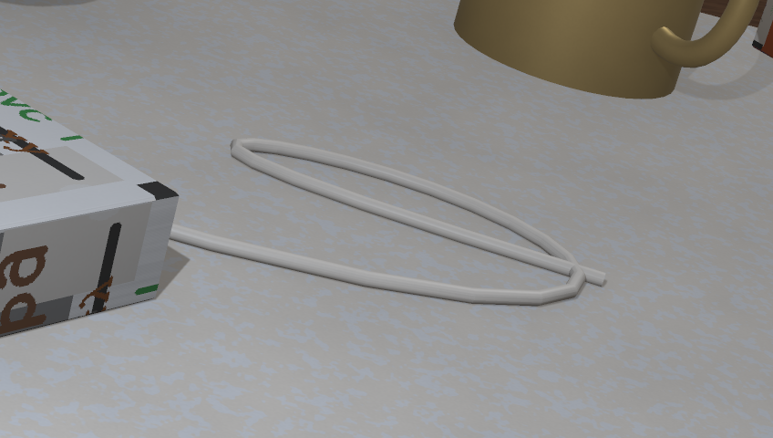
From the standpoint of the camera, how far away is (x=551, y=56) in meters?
0.684

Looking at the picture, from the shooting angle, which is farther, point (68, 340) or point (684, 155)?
point (684, 155)

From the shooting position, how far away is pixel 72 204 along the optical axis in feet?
1.305

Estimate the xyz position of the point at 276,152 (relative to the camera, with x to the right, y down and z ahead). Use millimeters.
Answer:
(-32, -19, 538)

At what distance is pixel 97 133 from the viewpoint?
1.701 ft

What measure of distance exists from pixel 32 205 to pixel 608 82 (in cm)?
33.9

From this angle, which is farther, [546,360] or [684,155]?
[684,155]

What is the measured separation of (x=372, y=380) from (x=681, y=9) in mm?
313

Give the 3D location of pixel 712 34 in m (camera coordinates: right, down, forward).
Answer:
(0.118, -0.067, 0.663)

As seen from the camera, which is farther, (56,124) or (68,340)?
(56,124)

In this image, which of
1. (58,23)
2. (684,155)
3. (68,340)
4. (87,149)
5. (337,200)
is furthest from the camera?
(684,155)

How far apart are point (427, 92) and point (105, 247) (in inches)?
9.65

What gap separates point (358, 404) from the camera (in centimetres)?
40.9

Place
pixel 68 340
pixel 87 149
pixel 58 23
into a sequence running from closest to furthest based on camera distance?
pixel 68 340, pixel 87 149, pixel 58 23

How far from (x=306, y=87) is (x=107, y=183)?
199 mm

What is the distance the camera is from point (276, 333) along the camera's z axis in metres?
0.431

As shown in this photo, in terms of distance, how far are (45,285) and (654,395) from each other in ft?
0.504

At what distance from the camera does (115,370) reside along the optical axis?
394mm

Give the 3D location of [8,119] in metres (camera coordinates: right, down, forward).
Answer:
(-0.089, -0.023, 0.434)

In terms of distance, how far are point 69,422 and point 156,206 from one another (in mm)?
64

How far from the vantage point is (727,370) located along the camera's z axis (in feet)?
1.576

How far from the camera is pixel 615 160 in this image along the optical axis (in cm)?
62.0

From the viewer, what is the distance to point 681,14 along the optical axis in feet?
2.265
